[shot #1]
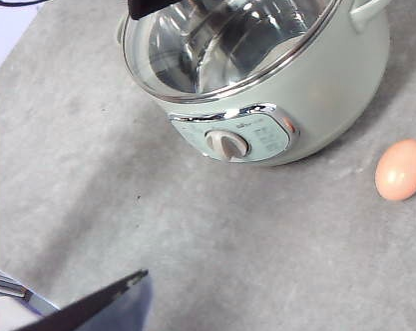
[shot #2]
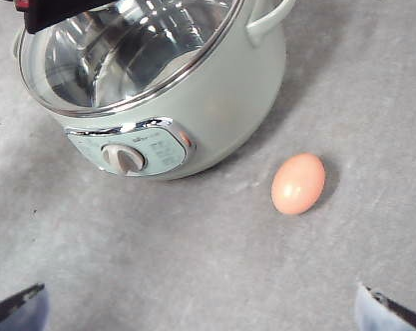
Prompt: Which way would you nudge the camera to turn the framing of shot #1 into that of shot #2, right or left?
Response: right

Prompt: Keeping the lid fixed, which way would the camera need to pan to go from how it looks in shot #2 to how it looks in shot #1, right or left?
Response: left

